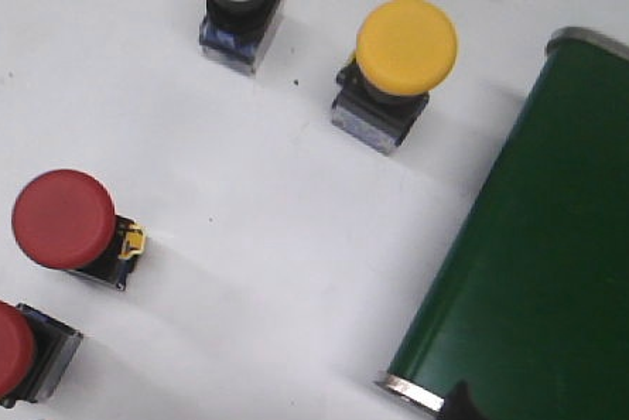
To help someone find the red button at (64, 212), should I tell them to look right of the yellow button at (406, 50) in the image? No
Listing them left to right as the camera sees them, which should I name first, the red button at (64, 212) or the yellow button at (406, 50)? The red button
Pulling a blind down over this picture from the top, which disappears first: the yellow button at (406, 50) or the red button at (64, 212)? The yellow button
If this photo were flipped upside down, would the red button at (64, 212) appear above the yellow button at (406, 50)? Yes
